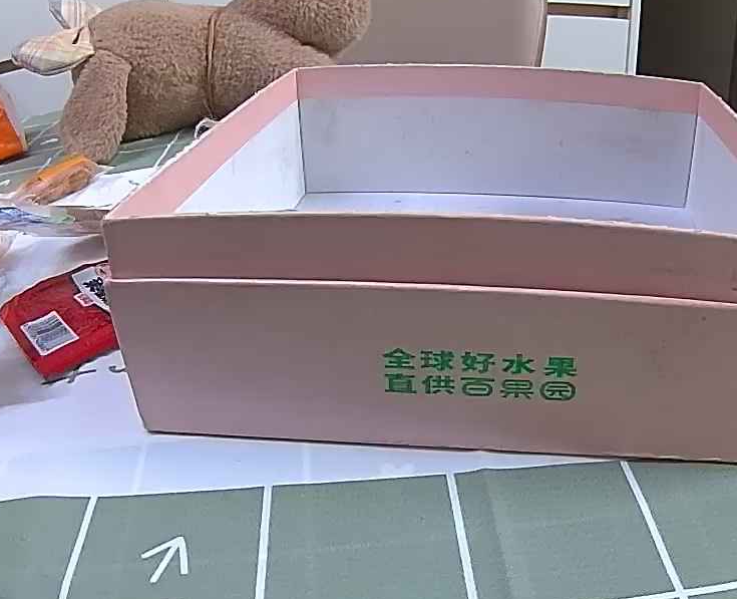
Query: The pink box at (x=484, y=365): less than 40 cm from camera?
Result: Yes
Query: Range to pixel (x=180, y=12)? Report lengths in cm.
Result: Roughly 49.1 cm
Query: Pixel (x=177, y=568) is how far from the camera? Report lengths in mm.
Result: Roughly 167 mm
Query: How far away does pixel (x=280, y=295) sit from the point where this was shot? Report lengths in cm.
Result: Roughly 18.4 cm
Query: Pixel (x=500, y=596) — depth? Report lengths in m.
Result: Roughly 0.153 m
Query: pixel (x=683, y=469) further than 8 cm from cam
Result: Yes
